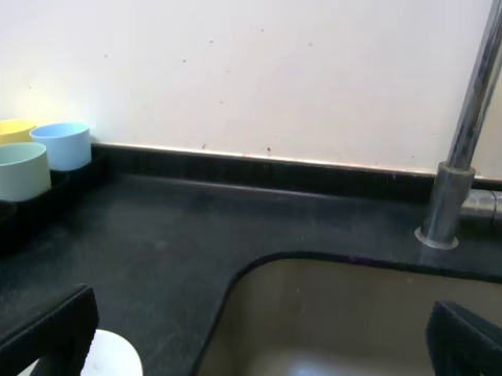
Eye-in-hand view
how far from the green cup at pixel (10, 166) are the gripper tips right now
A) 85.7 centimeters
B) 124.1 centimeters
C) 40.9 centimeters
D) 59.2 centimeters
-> C) 40.9 centimeters
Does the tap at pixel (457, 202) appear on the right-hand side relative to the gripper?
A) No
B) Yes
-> B) Yes
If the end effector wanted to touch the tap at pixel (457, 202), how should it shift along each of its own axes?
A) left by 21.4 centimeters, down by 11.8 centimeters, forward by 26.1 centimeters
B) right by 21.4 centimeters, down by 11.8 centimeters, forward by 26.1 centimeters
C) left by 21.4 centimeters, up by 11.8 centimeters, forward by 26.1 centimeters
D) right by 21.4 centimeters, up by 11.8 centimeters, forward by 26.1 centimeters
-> B) right by 21.4 centimeters, down by 11.8 centimeters, forward by 26.1 centimeters
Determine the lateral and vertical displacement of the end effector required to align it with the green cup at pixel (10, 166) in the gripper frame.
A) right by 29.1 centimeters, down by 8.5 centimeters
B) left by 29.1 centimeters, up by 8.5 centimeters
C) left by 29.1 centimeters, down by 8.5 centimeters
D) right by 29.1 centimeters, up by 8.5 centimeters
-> C) left by 29.1 centimeters, down by 8.5 centimeters
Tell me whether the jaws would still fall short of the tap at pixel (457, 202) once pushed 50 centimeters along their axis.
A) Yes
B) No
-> B) No
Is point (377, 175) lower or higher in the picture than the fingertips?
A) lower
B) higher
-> B) higher
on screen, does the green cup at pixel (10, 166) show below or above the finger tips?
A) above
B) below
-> A) above
